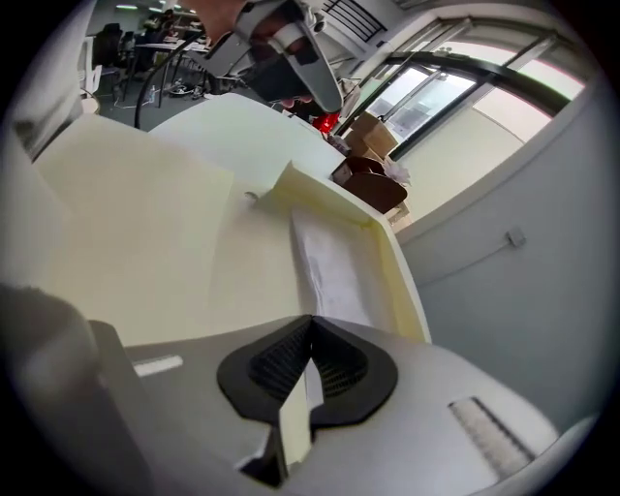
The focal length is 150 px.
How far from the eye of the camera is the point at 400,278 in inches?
7.99

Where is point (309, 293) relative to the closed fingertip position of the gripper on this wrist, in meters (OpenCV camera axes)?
(0.006, 0.005, 0.057)

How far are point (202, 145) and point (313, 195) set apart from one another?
196 mm

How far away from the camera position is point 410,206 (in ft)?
3.793

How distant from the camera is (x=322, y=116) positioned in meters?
2.163

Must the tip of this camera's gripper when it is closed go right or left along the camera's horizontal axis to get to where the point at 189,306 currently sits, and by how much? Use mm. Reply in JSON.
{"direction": "left", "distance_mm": 87}

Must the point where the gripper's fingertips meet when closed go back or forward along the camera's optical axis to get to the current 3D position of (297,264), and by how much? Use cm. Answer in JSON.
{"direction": "forward", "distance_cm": 6.7}

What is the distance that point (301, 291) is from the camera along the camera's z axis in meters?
0.160

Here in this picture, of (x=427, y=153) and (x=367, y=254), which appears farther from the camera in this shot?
(x=427, y=153)

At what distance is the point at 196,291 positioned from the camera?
0.097 m

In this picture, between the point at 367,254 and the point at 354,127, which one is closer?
the point at 367,254

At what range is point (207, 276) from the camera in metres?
0.108

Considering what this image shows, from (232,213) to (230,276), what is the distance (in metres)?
0.074

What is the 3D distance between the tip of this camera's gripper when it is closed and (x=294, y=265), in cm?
7.0

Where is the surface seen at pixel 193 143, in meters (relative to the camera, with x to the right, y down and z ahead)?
(-0.182, -0.154, 0.163)

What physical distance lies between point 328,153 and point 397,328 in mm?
573

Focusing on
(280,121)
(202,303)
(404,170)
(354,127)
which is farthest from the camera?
(354,127)

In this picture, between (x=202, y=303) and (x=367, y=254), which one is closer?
(x=202, y=303)

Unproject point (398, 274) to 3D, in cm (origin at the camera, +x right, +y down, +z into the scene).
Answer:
(14.0, 5.0, 20.7)

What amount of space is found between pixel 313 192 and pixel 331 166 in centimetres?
30.1

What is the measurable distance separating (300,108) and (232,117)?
360.2 centimetres

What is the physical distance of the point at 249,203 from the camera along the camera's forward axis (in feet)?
0.574

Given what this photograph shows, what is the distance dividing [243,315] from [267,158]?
0.267m

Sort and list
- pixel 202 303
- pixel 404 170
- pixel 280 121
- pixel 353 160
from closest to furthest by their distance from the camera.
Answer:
pixel 202 303, pixel 404 170, pixel 353 160, pixel 280 121

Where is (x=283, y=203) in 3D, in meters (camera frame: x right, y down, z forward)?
(-0.039, -0.057, 0.208)

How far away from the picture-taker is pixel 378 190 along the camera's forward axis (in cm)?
32.5

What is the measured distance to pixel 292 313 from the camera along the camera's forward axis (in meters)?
0.140
